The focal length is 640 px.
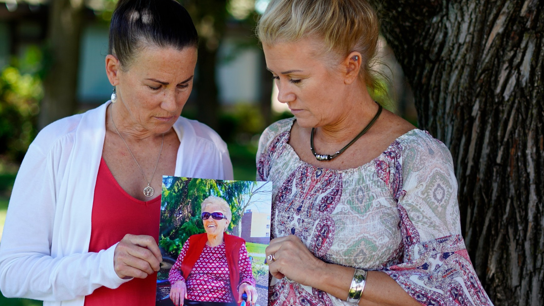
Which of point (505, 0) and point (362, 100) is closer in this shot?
point (362, 100)

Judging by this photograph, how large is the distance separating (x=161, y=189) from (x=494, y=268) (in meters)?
1.47

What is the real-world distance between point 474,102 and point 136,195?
59.8 inches

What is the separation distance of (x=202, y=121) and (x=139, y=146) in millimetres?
15365

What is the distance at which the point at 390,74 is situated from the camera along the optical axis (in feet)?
8.23

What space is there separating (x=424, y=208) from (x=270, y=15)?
32.1 inches

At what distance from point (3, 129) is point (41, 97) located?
1.12m

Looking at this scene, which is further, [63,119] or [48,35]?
[48,35]

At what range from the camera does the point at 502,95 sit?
109 inches

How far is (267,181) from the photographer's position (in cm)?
225

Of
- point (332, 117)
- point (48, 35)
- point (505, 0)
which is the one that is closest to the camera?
point (332, 117)

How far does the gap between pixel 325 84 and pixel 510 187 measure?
3.50 ft

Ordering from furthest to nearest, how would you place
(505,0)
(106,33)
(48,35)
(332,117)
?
1. (106,33)
2. (48,35)
3. (505,0)
4. (332,117)

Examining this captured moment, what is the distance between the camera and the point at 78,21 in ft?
40.5

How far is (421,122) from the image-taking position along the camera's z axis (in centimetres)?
317

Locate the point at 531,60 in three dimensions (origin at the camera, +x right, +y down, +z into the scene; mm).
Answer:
(1056, -377, 2688)

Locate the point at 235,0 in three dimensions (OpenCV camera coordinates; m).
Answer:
(-1.06, -4.38, 18.57)

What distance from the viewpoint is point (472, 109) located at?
113 inches

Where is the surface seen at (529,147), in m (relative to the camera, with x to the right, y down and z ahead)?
(1.06, -0.02, 2.70)

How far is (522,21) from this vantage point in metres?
2.70

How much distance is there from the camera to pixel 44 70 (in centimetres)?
1216

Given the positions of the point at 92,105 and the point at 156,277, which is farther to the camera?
the point at 92,105

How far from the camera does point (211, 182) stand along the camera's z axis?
7.32ft
